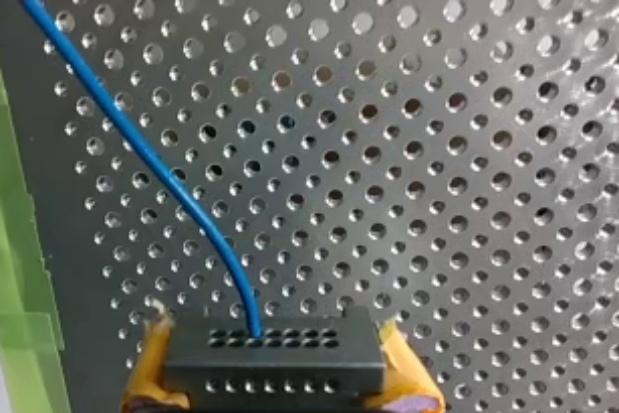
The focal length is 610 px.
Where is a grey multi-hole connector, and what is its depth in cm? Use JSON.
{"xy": [313, 365], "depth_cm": 11.0}
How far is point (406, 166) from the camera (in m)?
0.300
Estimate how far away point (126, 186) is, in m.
0.322
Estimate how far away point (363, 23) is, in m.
0.277
